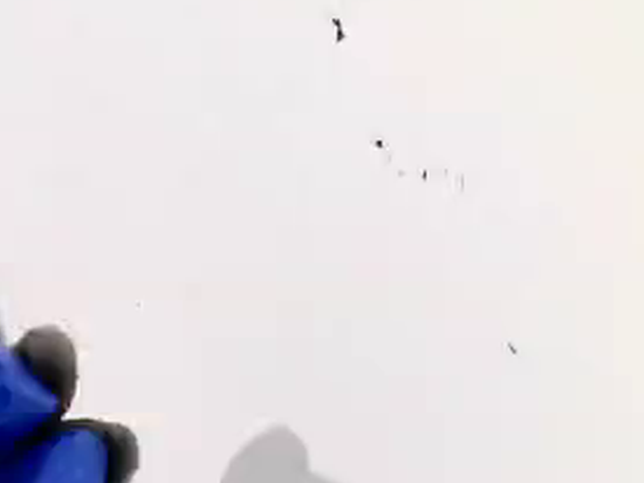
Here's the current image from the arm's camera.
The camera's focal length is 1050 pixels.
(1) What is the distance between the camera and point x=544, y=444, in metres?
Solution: About 0.114m
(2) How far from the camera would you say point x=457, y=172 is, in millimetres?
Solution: About 131mm
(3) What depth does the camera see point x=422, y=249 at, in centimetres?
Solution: About 13.3cm
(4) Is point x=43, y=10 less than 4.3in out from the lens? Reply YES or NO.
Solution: NO
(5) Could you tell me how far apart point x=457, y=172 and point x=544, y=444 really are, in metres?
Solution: About 0.035m
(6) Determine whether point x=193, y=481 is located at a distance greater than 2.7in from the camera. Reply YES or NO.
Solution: YES
